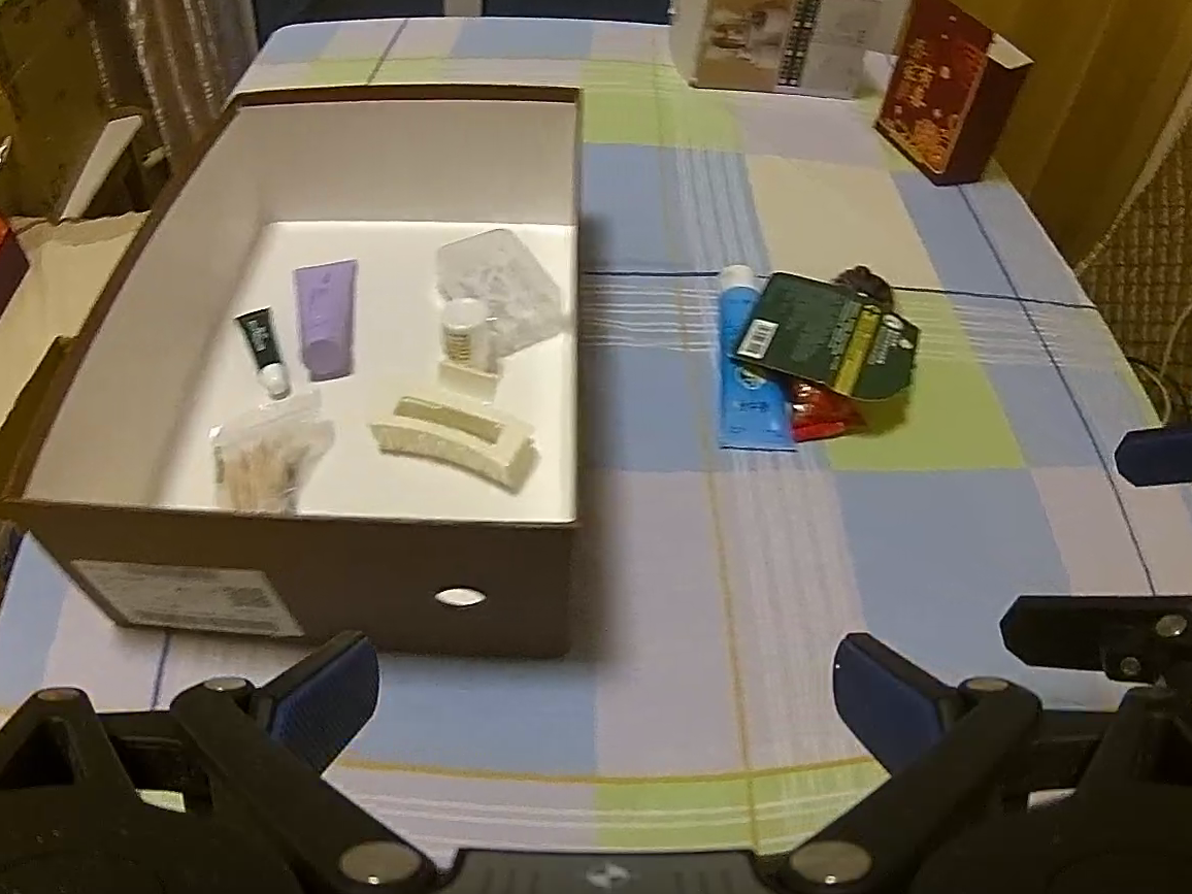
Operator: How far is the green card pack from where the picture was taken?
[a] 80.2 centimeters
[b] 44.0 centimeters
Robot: [b]
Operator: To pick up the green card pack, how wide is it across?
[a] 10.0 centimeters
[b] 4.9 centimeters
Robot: [a]
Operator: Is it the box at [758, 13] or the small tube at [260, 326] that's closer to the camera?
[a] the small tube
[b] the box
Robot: [a]
